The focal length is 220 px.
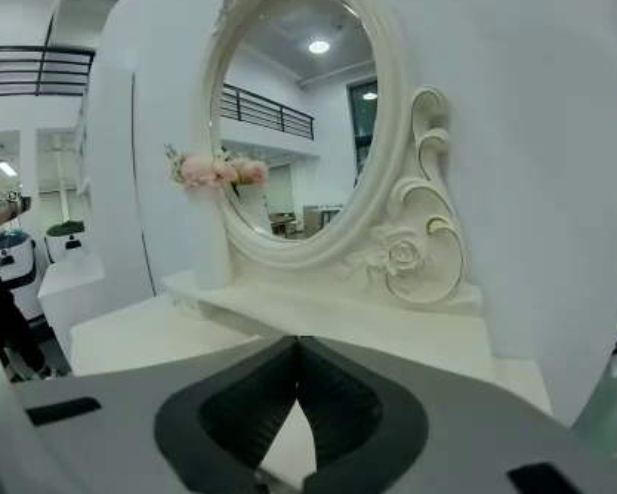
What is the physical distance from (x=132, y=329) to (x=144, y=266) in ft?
2.641

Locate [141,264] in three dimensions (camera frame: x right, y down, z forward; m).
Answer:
(-0.960, 0.108, 1.101)

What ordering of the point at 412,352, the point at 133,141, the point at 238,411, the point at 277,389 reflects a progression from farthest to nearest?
1. the point at 133,141
2. the point at 412,352
3. the point at 277,389
4. the point at 238,411

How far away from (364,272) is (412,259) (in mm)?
88

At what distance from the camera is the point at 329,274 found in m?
0.409

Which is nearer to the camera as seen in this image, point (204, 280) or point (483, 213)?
point (483, 213)

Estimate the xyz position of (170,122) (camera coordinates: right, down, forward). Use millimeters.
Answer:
(-555, -500, 731)

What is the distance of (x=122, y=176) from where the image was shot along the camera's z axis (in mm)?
966

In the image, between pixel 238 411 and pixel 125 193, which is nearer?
pixel 238 411

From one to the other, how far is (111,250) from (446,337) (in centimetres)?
142.3

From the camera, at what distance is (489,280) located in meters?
0.286

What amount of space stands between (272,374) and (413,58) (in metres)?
0.428

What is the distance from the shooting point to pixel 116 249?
97.9cm

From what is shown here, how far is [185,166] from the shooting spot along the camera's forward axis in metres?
0.433

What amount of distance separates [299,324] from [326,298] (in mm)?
95

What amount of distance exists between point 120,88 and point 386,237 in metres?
1.579

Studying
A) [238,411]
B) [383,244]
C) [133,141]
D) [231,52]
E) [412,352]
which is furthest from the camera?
[133,141]

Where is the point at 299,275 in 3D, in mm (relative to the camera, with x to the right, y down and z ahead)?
(-18, 58, 446)

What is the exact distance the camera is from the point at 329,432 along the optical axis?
0.267 feet

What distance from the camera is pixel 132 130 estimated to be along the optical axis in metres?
0.969

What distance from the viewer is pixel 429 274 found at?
12.00 inches

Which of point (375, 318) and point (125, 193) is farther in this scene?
point (125, 193)

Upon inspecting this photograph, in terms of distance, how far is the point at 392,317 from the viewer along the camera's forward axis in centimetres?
33.0
